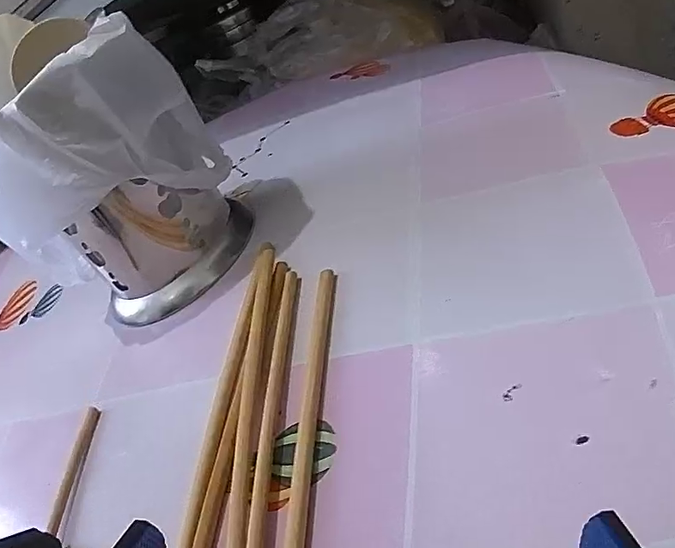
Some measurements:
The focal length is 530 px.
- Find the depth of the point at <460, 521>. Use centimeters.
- Looks like 15.1 centimeters.
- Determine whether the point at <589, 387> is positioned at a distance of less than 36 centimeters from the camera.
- Yes.
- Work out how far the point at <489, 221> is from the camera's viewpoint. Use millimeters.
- The camera is 252 millimeters from the point at <489, 221>.
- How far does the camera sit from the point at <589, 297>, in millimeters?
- It's roughly 194 millimeters from the lens.
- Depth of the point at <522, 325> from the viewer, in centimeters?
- 19.8 centimeters, roughly.
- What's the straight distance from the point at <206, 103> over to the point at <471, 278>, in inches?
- My estimate is 24.7 inches.
